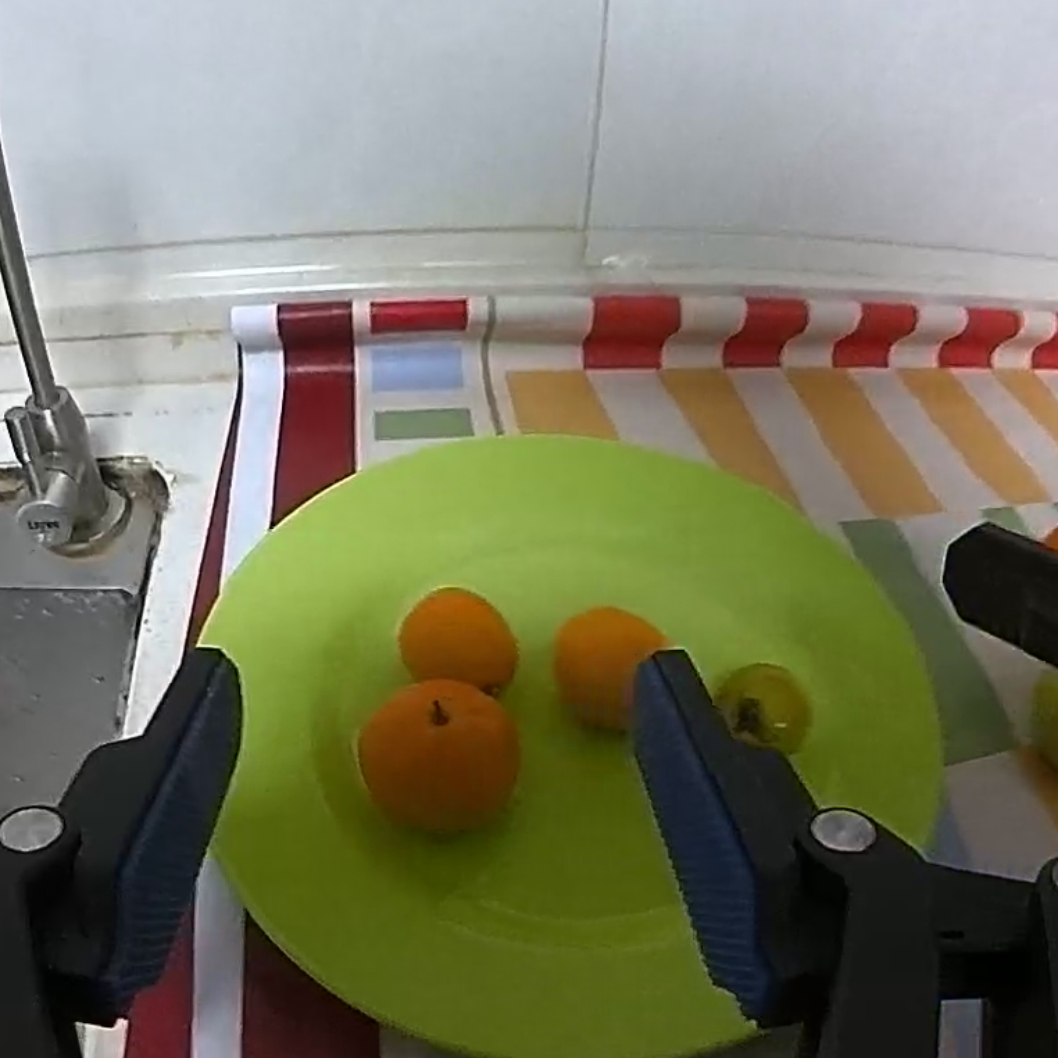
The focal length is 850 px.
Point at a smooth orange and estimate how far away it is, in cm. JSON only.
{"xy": [442, 750], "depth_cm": 19.4}
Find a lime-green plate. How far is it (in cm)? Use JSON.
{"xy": [533, 937], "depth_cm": 18.1}
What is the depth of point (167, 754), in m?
0.09
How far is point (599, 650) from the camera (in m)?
0.23
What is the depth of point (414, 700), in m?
0.20
